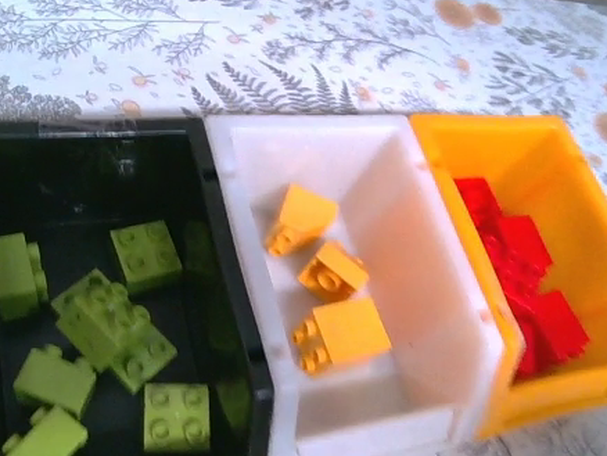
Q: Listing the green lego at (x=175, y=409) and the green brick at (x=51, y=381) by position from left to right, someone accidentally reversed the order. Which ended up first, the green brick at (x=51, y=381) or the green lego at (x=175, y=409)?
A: The green lego
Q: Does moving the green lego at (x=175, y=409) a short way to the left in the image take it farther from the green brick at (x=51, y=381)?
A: No
